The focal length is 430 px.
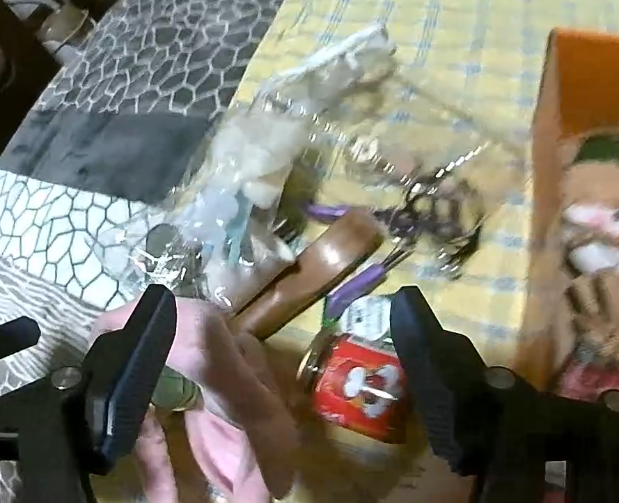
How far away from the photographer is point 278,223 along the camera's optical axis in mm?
286

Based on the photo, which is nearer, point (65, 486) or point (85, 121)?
point (65, 486)

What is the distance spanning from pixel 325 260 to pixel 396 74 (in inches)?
6.89

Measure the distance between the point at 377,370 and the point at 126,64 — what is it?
1.451 ft

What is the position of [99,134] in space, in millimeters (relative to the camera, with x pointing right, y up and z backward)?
(-220, 118, -401)

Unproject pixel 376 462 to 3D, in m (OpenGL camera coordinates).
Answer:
(0.039, -0.121, -0.222)

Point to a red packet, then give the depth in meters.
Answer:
[360, 385], 0.201 meters

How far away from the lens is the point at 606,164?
0.669ft

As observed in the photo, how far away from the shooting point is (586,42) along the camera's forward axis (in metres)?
0.190

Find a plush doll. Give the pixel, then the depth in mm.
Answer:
(604, 236), 196 mm

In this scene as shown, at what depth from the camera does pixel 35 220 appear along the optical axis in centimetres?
37.5

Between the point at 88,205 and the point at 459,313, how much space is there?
1.072 ft

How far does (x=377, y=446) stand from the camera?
0.743ft

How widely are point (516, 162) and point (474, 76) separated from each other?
0.088 metres

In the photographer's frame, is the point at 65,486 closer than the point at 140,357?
Yes

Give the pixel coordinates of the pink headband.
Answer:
(213, 423)

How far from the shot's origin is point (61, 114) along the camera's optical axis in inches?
17.24

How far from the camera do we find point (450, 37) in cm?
33.1

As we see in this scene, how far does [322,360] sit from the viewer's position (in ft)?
0.704

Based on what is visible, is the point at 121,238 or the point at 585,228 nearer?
the point at 585,228
